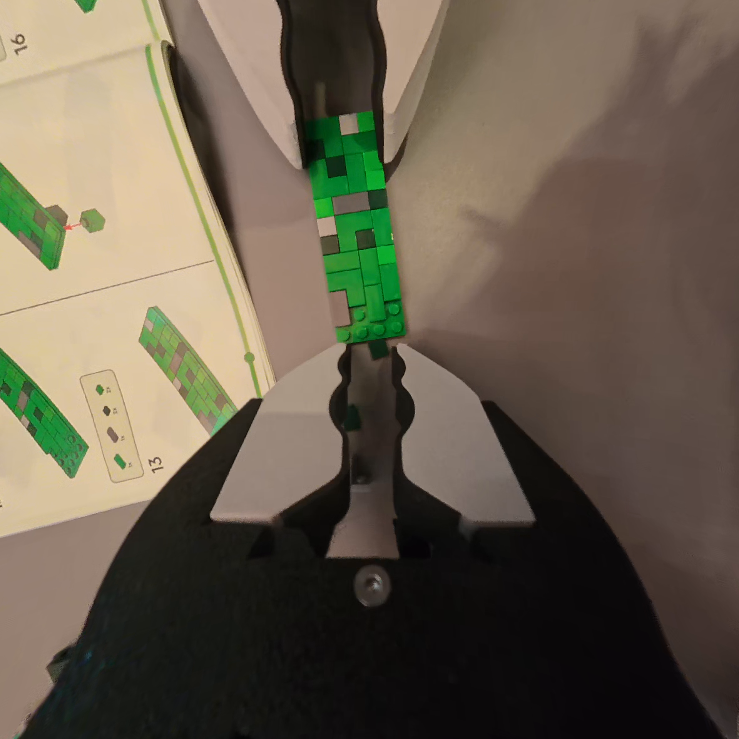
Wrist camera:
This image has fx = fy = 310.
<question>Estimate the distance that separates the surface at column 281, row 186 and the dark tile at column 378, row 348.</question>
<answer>Straight line: 8.6cm.</answer>
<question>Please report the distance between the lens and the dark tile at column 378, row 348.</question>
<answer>Somewhere near 14.7cm.</answer>
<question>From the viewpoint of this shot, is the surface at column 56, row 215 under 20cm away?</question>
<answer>Yes</answer>
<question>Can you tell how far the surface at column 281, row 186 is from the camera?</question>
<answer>14.1cm, roughly.</answer>
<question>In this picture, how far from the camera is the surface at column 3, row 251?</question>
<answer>13.3cm from the camera.</answer>
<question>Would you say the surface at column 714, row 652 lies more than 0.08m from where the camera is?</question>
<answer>Yes</answer>
